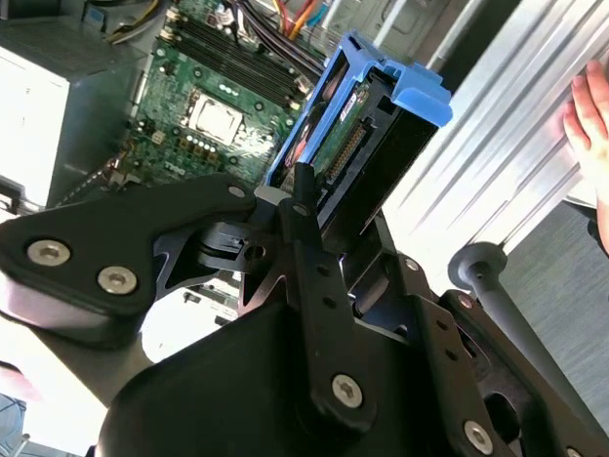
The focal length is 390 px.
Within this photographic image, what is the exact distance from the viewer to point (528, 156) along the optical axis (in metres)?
0.468

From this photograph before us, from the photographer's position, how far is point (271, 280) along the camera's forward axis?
0.099 metres

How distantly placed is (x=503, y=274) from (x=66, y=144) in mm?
1633

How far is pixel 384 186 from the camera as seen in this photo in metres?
0.131

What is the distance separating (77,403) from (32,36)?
1.242 feet

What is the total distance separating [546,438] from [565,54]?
463 mm

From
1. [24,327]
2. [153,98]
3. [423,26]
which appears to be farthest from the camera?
[153,98]

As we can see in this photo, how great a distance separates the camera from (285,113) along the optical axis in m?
0.441

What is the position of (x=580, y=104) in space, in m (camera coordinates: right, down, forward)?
(0.298, -0.134, 0.413)

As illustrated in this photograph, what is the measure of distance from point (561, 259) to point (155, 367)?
5.916 feet

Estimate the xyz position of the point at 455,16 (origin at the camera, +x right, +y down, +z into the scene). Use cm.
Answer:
(13.0, -18.3, 33.0)

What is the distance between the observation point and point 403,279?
11.2 cm

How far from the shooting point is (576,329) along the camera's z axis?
171.5 cm

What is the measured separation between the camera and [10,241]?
6.4 cm

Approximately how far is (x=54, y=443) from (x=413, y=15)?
8.973 ft

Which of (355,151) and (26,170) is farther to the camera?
(26,170)

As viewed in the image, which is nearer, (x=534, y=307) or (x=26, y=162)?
(x=26, y=162)

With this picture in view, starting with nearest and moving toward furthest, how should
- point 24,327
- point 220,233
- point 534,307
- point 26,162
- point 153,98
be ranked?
point 24,327
point 220,233
point 26,162
point 153,98
point 534,307

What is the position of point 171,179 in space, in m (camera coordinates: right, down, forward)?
(-0.170, -0.063, 0.492)

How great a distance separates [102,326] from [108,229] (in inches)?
0.83

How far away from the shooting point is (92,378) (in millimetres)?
62

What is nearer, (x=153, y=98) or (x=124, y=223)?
(x=124, y=223)

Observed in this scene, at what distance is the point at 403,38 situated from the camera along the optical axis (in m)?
0.407
